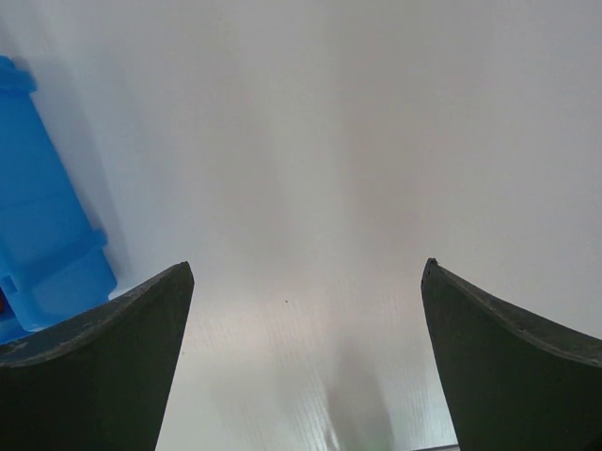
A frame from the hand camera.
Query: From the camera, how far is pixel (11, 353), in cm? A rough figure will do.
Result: 7 cm.
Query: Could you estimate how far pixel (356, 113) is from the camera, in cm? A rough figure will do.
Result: 32 cm.
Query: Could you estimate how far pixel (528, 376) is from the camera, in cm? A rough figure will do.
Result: 8 cm.
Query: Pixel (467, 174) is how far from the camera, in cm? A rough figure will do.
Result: 33 cm.
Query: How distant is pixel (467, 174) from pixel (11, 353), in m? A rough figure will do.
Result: 0.33 m.
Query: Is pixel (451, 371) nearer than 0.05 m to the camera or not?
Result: No.
